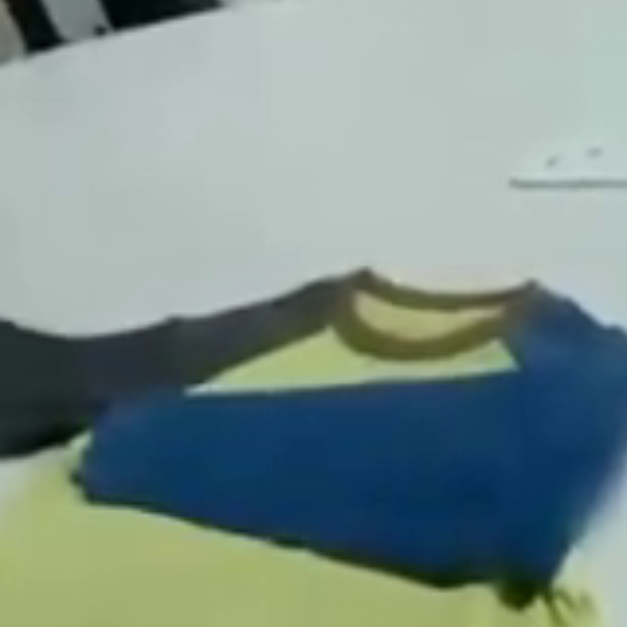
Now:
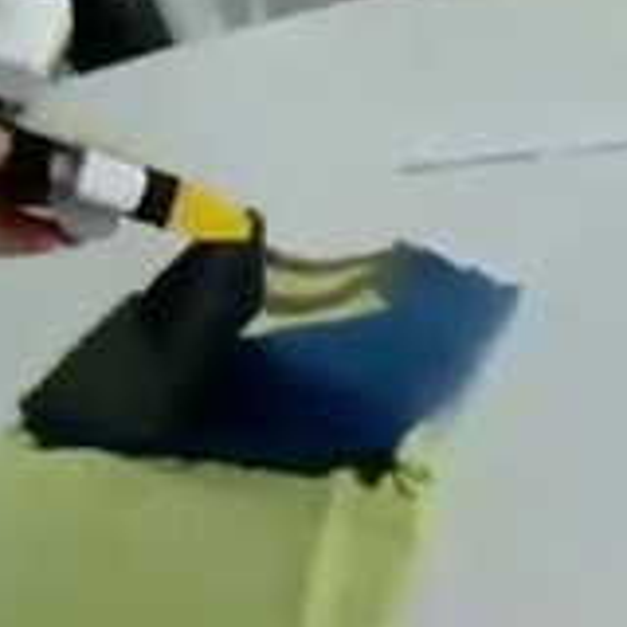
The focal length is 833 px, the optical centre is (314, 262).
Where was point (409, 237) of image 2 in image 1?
[536, 277]
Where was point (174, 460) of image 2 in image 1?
[257, 542]
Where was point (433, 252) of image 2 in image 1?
[569, 302]
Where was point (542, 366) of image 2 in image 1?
out of view
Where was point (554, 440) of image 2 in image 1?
out of view
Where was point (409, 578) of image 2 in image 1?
out of view
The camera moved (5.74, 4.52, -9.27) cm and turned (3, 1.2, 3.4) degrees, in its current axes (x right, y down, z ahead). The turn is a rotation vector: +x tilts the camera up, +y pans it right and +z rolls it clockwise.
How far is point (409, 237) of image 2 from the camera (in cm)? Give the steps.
Match in image 1: (536, 277)
Lens distortion: small
With the camera's turn undone = (536, 277) rotated by (-3, -1.2, -3.4) degrees = (520, 308)
Shift in x = 520 - 409 = 111 px
Pixels from centre = 520 - 314 = 206 px
Depth = (focal length * move right - pixels from centre * move ahead) / shift = (833 * 5.74 - 206 * (-9.27)) / 111 = (4781.42 - (-1909.62)) / 111 = 6691.04 / 111 = 60.3 cm
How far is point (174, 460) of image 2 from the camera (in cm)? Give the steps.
Match in image 1: (257, 542)
Lens distortion: too large to triangulate
Depth: about 49.2 cm
